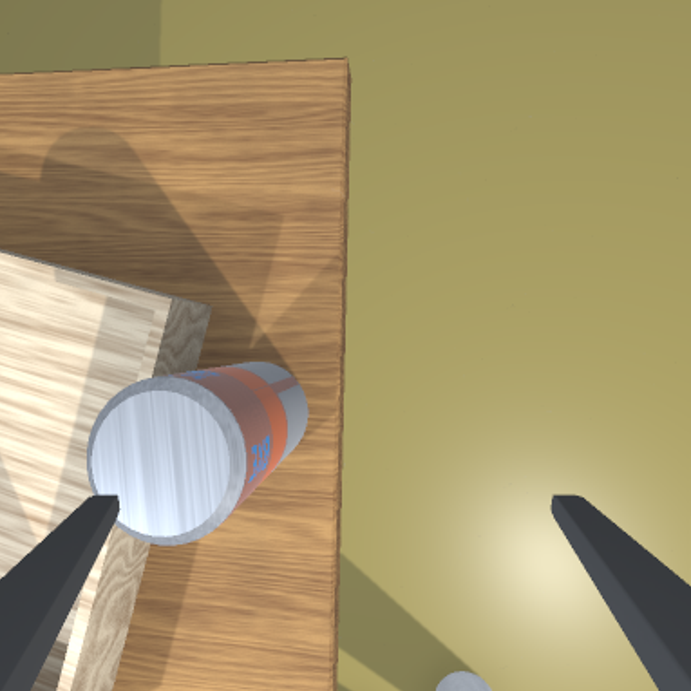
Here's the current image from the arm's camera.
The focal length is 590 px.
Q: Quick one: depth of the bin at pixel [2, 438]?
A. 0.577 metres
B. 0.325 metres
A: B
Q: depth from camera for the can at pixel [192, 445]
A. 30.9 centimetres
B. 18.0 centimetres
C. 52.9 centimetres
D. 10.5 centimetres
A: B
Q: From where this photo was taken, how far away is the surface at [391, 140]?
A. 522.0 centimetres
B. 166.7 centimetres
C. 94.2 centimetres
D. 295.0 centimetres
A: C
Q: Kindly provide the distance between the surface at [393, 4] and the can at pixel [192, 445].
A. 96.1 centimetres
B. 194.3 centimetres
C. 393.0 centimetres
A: A
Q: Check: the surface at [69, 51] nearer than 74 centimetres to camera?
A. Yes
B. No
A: B
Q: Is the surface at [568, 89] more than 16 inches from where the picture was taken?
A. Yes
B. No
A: A
